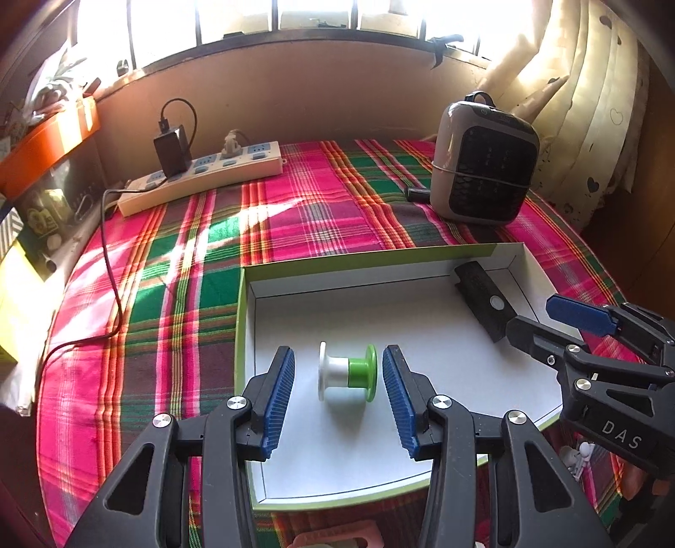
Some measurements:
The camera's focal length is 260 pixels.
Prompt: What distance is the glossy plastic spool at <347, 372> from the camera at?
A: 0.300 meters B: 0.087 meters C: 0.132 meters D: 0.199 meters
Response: C

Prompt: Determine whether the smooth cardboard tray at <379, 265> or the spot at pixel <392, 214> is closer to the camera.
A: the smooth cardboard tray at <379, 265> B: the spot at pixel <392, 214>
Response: A

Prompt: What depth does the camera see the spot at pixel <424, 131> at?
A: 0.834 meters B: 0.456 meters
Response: B

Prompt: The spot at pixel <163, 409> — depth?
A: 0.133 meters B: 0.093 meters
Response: A

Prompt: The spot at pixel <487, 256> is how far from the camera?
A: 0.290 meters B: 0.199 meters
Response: B

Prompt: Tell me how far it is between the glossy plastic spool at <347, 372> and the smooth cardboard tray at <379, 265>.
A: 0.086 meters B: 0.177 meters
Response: A

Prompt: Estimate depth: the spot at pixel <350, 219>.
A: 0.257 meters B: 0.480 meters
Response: A

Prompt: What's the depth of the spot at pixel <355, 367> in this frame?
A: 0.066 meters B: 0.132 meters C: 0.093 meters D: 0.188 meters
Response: B

